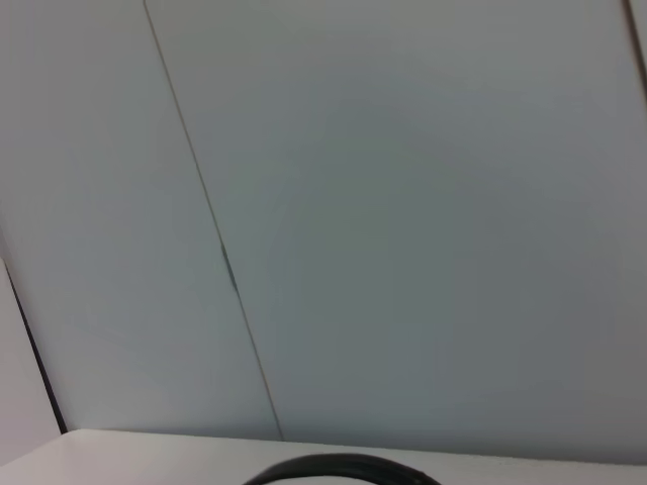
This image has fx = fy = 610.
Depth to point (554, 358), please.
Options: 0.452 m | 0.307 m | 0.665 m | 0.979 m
0.452 m
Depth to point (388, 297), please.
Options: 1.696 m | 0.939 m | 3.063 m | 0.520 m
0.520 m
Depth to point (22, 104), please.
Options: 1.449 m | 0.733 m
0.733 m
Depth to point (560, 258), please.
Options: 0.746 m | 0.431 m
0.431 m
